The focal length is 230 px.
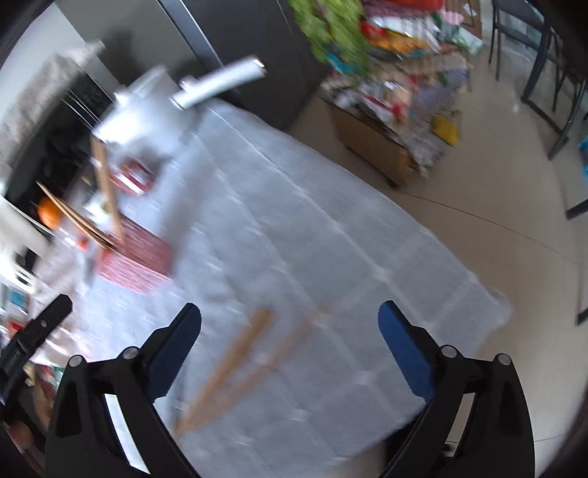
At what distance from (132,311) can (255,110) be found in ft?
2.093

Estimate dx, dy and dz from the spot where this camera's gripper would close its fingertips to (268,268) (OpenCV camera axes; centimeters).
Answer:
(-2.5, -0.8, 12.0)

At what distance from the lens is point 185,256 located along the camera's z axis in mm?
304

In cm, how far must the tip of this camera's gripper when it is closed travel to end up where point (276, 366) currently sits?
11.0

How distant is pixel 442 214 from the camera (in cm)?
50.8

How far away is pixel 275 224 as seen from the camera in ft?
0.886

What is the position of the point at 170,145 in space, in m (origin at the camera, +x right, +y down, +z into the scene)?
(-0.267, -0.219, 0.420)

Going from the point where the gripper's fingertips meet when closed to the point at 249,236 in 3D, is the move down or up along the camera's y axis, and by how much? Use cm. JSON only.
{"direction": "up", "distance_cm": 4.5}

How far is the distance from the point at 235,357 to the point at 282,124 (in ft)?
2.547

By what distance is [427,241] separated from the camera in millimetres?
199

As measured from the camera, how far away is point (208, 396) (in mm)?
203

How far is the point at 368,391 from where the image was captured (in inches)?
6.30

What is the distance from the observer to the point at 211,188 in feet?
1.128

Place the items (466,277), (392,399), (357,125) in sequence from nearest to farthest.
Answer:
(392,399)
(466,277)
(357,125)

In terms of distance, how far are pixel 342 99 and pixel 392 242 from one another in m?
0.414

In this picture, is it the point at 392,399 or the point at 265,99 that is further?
the point at 265,99

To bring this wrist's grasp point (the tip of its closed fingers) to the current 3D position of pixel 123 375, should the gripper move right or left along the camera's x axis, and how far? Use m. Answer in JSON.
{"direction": "left", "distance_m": 0.055}

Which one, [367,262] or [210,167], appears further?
[210,167]

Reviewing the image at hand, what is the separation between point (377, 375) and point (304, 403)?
2.84 inches

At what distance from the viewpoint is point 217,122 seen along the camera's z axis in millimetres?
432

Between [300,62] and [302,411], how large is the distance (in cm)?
103.4

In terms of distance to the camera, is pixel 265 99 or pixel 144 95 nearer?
pixel 144 95

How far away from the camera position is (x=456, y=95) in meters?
0.332

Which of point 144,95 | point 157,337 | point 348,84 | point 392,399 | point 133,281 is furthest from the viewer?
point 348,84

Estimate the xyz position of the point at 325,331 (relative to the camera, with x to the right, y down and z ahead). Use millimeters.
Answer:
(33, 82, 198)

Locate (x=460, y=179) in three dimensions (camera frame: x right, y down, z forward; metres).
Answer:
(0.513, -0.190, 0.521)

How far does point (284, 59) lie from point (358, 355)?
89.2 cm
